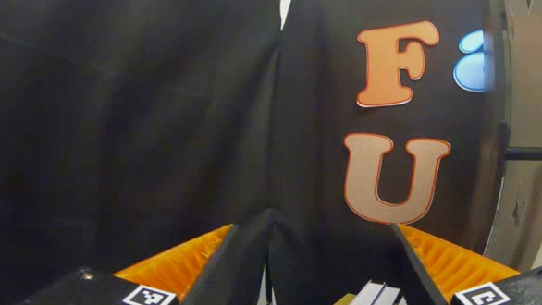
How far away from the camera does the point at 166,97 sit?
1.967ft

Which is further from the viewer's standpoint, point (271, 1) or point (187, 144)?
point (271, 1)

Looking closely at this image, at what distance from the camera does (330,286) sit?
0.972m

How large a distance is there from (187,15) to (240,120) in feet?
1.214

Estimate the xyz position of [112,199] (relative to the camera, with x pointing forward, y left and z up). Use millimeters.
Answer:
(500, 299, -116)

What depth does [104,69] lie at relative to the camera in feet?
1.494

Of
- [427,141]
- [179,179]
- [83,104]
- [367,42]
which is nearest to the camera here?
[83,104]

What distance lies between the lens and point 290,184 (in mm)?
976

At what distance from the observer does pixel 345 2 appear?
36.26 inches

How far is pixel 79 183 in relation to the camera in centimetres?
43.4

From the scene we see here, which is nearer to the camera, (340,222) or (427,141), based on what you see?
(427,141)

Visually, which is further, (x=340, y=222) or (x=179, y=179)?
(x=340, y=222)

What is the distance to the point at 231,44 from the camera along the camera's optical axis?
0.777 metres

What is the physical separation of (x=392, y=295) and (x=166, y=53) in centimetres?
75.2

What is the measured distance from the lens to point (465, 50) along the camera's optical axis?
0.692m

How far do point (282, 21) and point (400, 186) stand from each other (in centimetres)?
79.8

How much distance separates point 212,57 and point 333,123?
452 millimetres

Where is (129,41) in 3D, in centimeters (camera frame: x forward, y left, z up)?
(48.7, 28.1, 22.1)

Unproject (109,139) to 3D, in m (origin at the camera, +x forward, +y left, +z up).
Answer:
(0.490, 0.297, 0.010)

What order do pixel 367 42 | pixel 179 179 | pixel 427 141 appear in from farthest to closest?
1. pixel 367 42
2. pixel 427 141
3. pixel 179 179

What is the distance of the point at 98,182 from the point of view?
1.550ft

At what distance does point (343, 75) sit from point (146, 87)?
2.071 ft

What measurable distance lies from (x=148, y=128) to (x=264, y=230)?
556 millimetres
